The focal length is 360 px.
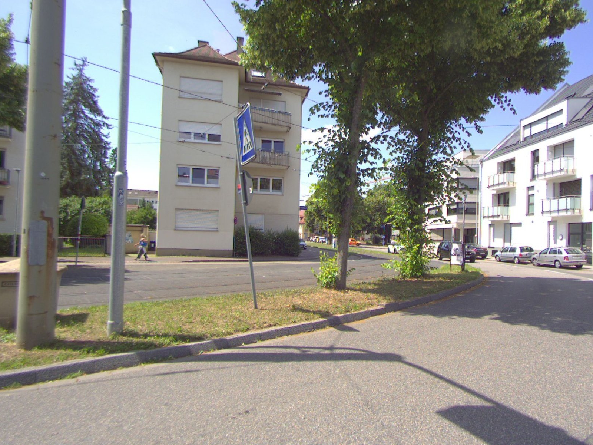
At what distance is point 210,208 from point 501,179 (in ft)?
90.3

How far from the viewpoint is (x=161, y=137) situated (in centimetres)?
2596

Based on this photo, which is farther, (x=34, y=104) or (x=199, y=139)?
(x=199, y=139)

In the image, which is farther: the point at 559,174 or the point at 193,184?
the point at 559,174

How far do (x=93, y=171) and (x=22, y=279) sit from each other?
4367 centimetres

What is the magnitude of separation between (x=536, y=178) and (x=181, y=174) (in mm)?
30234

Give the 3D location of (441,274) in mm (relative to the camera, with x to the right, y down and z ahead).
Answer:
(5048, 1727, 12441)

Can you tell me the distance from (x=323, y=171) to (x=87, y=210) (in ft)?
90.9

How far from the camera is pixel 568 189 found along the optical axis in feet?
93.0

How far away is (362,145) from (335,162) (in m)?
0.80

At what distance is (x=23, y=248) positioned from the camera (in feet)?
13.5

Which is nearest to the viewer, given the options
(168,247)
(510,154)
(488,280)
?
(488,280)

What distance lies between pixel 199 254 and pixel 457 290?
1873 centimetres

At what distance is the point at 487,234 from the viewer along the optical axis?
38.5 m

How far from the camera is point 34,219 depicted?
13.6 ft

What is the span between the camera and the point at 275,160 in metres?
28.4

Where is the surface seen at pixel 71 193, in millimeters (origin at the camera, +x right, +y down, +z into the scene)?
(-22766, -2788, 38151)

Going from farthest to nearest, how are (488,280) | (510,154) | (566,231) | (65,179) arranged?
(65,179)
(510,154)
(566,231)
(488,280)

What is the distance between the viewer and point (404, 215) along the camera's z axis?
12.7m

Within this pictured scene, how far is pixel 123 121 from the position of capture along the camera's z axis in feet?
15.5

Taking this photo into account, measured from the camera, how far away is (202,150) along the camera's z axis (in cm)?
2637

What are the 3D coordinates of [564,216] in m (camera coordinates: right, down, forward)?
(21.18, -0.46, 27.91)

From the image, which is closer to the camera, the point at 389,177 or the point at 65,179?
the point at 389,177
